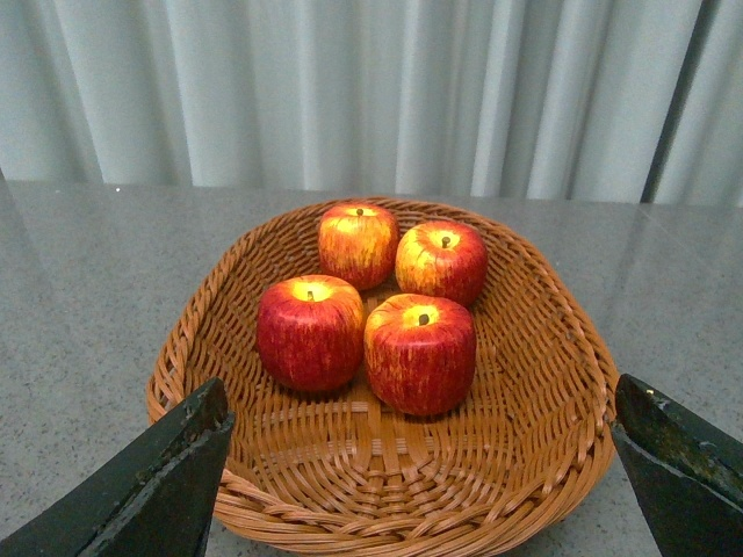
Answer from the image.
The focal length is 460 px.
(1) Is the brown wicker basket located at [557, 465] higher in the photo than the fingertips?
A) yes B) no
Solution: B
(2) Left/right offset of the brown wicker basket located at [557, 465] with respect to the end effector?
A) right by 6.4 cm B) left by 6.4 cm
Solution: A
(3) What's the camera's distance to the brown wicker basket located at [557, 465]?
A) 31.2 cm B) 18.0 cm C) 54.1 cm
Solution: B
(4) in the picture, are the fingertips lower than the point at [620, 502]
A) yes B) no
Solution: B
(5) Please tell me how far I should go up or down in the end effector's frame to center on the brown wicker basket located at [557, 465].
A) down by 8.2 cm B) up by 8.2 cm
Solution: A
